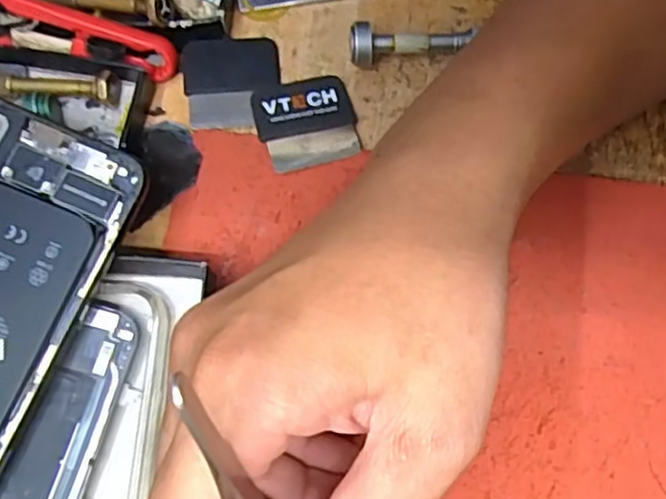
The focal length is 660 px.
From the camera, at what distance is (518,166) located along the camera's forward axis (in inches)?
7.29

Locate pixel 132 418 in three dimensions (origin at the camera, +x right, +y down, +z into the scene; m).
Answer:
(-0.068, 0.058, 0.230)

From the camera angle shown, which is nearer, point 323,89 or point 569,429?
point 569,429

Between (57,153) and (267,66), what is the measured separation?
0.312ft

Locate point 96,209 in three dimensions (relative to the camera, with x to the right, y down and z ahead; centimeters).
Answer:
(-8.0, -1.3, 22.8)

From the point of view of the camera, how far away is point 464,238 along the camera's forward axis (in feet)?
0.570

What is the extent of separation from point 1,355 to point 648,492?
0.218 metres

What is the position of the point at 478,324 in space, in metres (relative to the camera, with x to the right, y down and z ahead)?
(0.037, 0.019, 0.168)

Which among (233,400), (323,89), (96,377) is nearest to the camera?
(233,400)

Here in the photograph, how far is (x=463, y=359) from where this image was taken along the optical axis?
0.164m

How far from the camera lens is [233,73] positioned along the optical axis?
0.283 m

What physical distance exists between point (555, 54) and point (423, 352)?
0.329ft

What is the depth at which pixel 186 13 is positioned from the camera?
0.282 meters

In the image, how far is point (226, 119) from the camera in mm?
277

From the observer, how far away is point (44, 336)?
0.718 feet

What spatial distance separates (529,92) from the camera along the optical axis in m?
0.190

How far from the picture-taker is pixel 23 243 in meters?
0.225

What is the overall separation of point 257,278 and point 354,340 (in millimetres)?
34

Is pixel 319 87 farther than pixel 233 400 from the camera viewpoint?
Yes

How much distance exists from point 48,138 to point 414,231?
0.451 ft

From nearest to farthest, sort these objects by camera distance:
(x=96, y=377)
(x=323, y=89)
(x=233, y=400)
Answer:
1. (x=233, y=400)
2. (x=96, y=377)
3. (x=323, y=89)

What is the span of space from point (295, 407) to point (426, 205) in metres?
0.063
